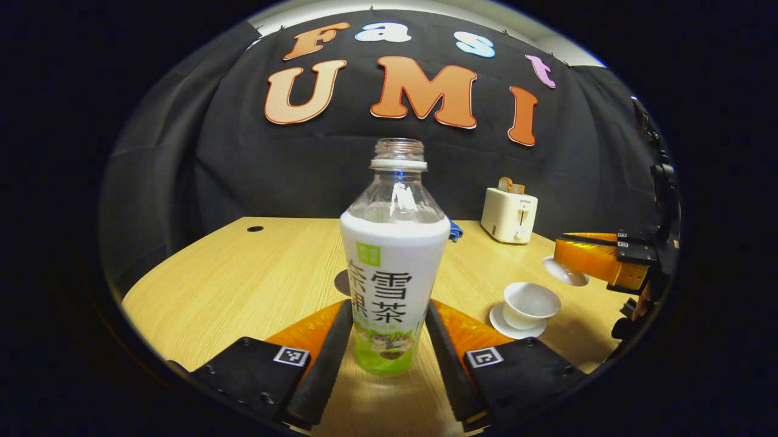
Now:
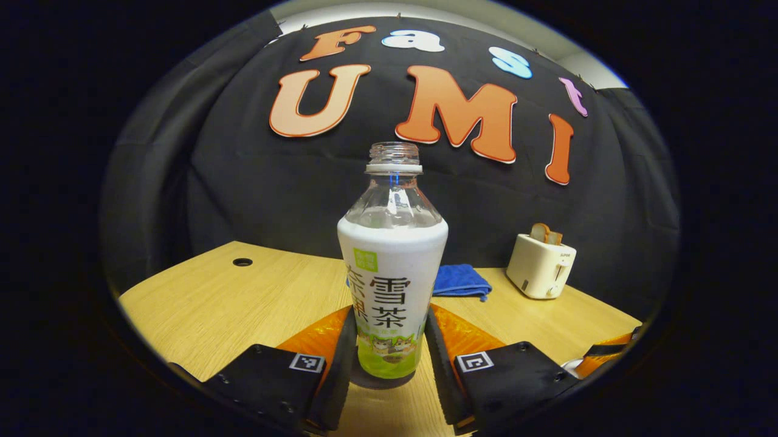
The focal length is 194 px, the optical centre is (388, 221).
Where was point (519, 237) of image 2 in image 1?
[488, 190]
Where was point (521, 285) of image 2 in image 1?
[491, 230]
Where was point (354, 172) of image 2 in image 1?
[342, 147]
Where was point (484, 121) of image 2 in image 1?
[446, 96]
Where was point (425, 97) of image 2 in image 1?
[393, 81]
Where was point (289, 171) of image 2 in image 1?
[288, 151]
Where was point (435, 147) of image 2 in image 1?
[404, 121]
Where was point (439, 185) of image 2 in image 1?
hidden
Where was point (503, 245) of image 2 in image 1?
[475, 198]
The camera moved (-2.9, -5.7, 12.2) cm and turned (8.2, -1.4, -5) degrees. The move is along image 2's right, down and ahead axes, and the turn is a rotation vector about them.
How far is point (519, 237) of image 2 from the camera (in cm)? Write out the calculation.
Same point in image 1: (488, 190)
Lens distortion: too large to triangulate
Estimated depth ≈ 50.7 cm
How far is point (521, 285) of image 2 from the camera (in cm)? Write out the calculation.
Same point in image 1: (491, 230)
Lens distortion: too large to triangulate
Estimated depth ≈ 42.1 cm
